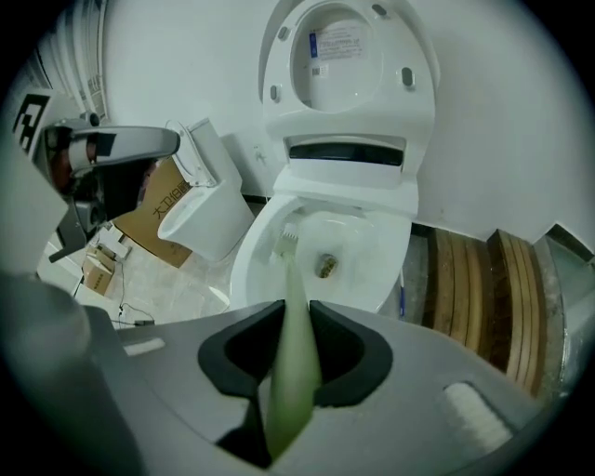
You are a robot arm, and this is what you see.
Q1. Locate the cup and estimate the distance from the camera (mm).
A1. No cup visible.

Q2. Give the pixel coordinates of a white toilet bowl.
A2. (250, 257)

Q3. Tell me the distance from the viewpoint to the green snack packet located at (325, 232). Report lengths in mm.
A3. Not in view.

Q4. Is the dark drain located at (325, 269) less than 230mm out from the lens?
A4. Nope.

